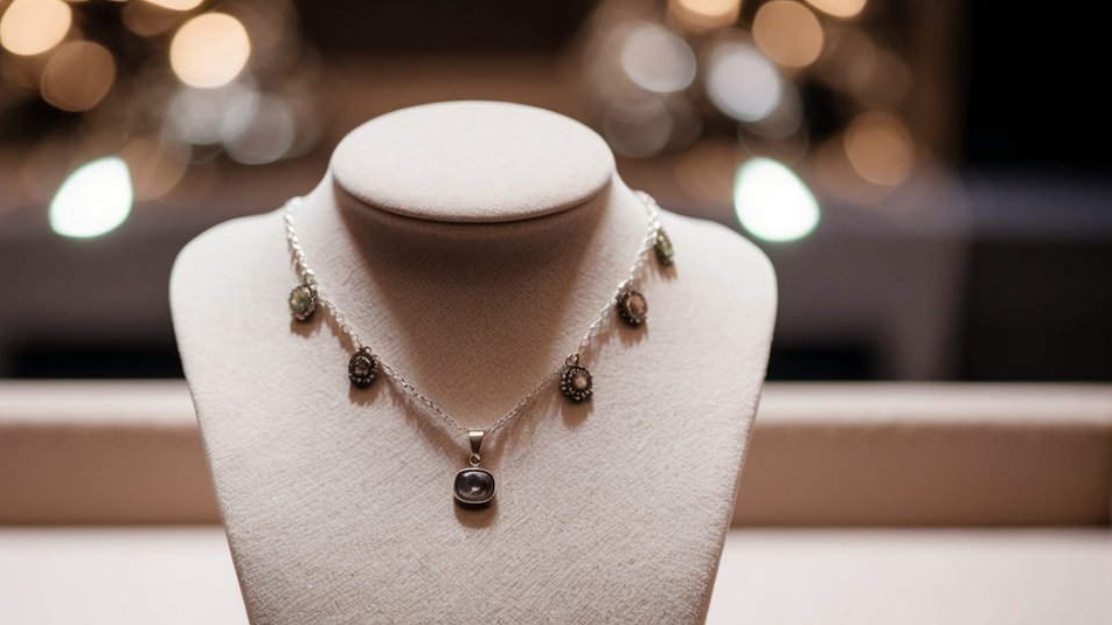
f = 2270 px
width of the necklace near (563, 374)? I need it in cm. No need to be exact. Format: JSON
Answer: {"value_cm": 11}
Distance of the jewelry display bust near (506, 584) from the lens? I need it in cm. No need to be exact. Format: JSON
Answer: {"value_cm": 65}
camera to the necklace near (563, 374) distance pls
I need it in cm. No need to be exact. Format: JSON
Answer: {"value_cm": 67}
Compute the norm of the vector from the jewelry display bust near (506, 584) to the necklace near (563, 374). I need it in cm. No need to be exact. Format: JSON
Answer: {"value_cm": 7}
